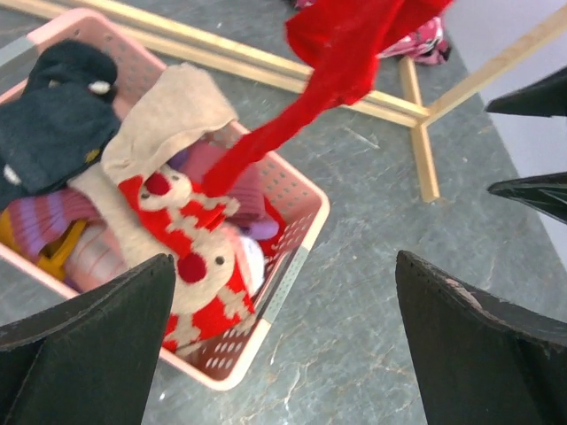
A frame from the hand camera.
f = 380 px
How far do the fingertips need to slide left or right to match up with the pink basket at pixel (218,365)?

left: 5.7 cm

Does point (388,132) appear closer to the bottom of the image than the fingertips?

no

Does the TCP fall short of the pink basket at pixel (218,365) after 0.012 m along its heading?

yes

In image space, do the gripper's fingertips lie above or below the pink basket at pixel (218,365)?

above

